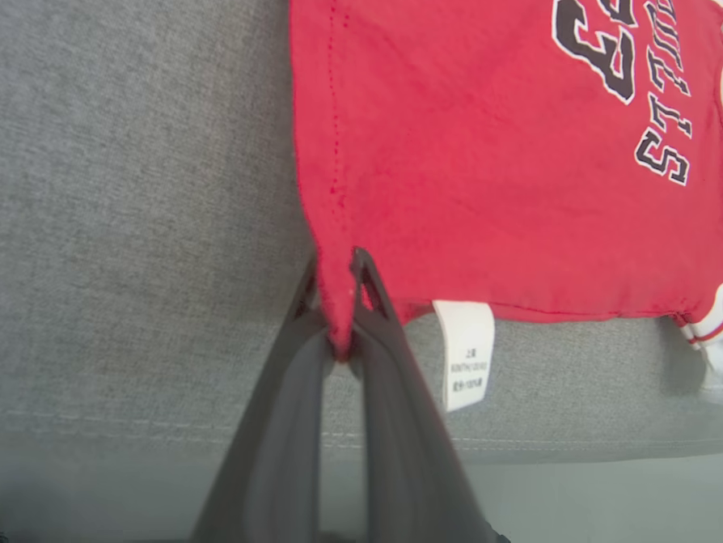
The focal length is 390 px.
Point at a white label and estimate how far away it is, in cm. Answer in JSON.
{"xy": [467, 353], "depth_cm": 12.1}
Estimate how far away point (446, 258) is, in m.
0.15
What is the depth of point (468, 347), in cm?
12.2
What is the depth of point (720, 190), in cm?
28.1
